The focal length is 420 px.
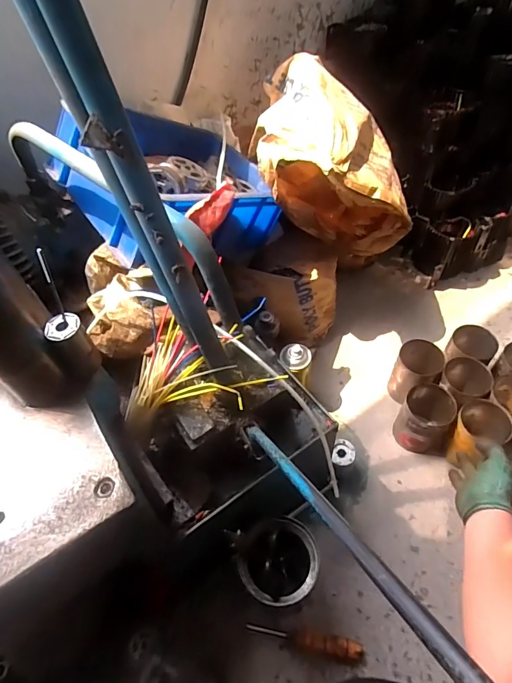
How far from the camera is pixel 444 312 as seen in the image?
1088 mm

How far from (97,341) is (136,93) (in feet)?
1.887

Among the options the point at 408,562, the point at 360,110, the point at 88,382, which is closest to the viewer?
the point at 88,382

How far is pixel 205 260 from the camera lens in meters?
0.494

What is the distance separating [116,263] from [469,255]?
0.904m

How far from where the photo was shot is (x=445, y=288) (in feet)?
3.738

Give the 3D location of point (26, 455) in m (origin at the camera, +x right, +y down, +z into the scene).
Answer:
(-0.245, 0.122, 0.445)

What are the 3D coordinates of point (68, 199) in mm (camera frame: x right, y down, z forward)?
(-338, -257, 752)

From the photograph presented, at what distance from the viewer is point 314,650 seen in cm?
68.4

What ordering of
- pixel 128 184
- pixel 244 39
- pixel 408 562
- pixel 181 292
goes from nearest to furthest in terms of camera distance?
pixel 128 184, pixel 181 292, pixel 408 562, pixel 244 39

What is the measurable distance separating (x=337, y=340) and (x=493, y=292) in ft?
1.509

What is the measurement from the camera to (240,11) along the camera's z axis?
0.916m

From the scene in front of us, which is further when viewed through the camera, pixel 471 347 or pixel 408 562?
pixel 471 347

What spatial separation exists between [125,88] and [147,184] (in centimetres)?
68.3

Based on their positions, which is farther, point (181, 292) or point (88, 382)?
point (88, 382)

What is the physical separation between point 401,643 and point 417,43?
127.9cm

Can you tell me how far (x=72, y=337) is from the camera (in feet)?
1.492

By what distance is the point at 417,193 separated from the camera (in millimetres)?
1061

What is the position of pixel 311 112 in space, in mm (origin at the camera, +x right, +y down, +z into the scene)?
(102, -415, 756)

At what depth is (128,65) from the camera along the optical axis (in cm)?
84.5

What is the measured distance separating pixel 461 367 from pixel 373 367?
189mm

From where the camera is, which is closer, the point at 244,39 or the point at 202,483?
the point at 202,483

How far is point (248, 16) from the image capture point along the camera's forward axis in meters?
0.935
